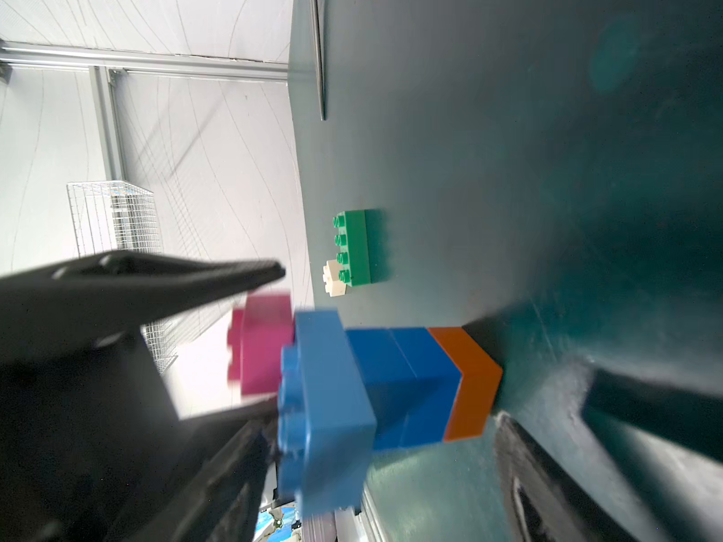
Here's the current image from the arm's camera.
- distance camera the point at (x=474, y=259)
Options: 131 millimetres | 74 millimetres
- 131 millimetres
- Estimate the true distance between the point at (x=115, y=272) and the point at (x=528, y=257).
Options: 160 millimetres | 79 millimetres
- 160 millimetres
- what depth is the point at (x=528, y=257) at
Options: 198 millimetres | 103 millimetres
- 103 millimetres
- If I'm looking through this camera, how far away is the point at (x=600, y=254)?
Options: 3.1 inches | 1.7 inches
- 3.1 inches
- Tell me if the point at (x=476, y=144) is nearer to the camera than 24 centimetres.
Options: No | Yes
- Yes
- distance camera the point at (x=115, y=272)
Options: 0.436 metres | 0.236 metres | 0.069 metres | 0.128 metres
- 0.128 metres
